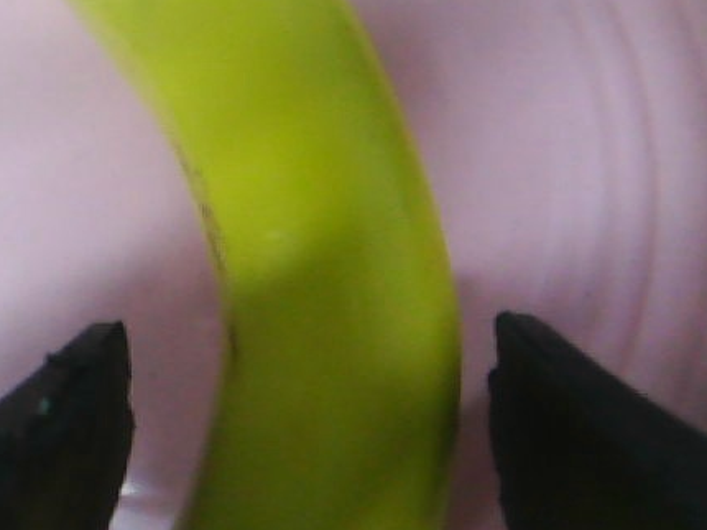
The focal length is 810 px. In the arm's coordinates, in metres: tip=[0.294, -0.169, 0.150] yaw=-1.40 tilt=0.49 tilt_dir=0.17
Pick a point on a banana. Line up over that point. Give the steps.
Banana: pixel (314, 512)
Where the gripper would land: (304, 415)
Error right in the picture ~ 0.002 m
Error up in the picture ~ -0.012 m
Picture right, in the arm's axes = (cos(yaw), sin(yaw)) = (cos(-1.40), sin(-1.40)) = (0.170, -0.985)
Picture up, in the arm's axes = (-sin(yaw), cos(yaw)) = (0.985, 0.170)
Move = error right * picture right + error up * picture up = 0.002 * (0.170, -0.985) + (-0.012) * (0.985, 0.170) = (-0.011, -0.004) m
New position = tip + move = (0.294, -0.169) + (-0.011, -0.004) = (0.283, -0.173) m
Distance to move = sqrt((-0.011)**2 + (-0.004)**2) = 0.012 m
Lined up before moving (within 0.02 m)? 0.012 < 0.02, so yes
